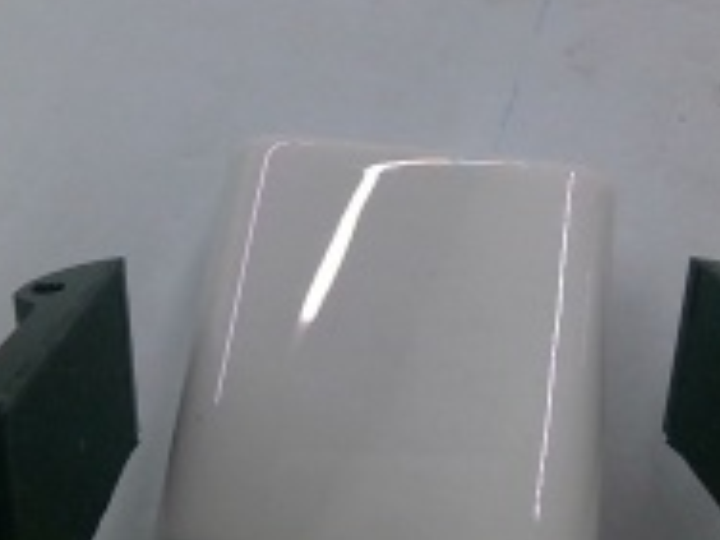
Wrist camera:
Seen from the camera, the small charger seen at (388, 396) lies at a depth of 91 mm.
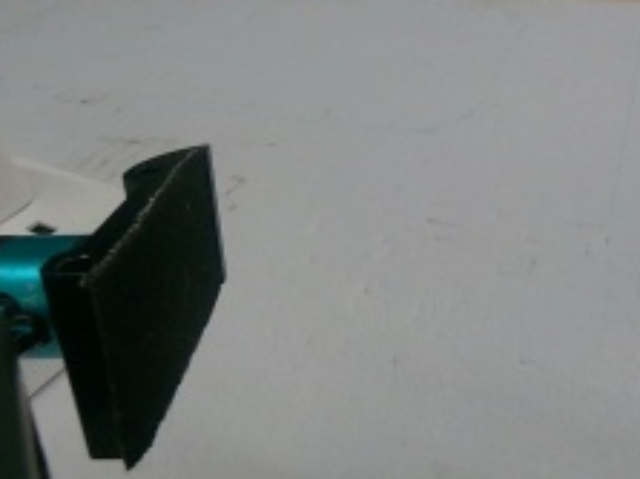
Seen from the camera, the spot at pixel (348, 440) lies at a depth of 169 mm.
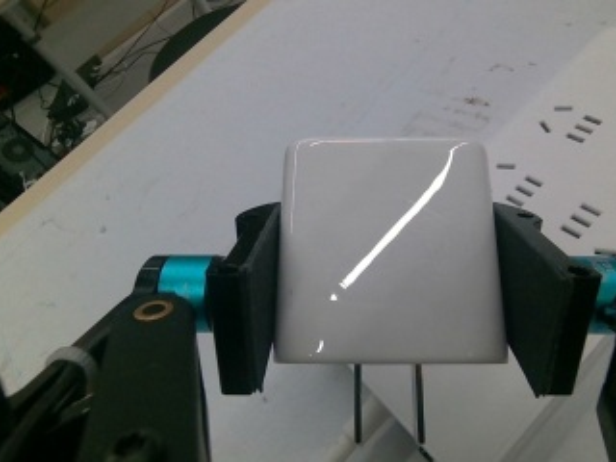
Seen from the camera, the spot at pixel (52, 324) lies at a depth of 279 mm.
